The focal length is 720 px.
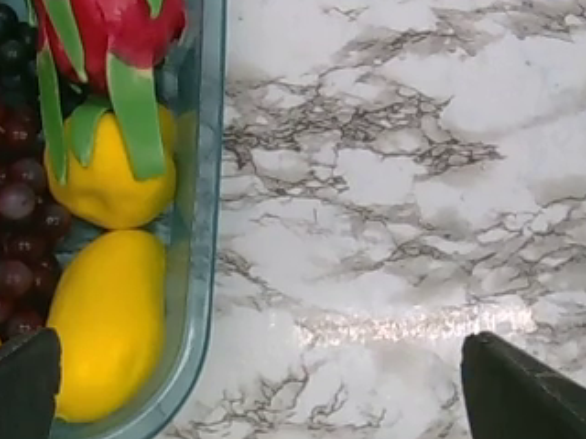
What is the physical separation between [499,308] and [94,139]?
0.956ft

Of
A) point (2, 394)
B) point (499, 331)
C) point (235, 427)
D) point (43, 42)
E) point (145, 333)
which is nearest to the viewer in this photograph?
point (2, 394)

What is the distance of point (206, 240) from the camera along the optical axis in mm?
379

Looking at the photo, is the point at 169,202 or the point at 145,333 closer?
the point at 145,333

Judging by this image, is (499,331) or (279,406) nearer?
(279,406)

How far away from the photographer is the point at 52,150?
396 millimetres

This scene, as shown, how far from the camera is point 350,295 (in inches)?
18.69

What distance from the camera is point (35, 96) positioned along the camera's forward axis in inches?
16.79

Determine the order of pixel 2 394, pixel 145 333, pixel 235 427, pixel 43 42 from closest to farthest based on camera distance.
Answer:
pixel 2 394 → pixel 145 333 → pixel 43 42 → pixel 235 427

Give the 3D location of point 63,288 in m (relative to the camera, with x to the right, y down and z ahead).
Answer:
(-0.124, 0.037, 0.384)

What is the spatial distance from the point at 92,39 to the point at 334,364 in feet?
0.802

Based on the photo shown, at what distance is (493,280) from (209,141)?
230 mm

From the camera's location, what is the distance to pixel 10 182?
1.271 feet

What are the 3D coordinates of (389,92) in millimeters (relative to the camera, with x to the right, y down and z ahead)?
(69, -91, 520)

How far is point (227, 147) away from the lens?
0.482 m

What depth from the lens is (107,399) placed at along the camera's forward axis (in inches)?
13.96

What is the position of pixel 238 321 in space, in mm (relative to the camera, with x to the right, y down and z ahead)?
(-34, 65, 454)

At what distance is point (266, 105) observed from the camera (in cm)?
49.6

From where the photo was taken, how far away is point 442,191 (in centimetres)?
50.9

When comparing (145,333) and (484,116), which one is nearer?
(145,333)

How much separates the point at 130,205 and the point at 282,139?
130 millimetres

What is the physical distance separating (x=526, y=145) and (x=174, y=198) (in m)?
0.268

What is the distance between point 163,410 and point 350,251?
18.1 cm
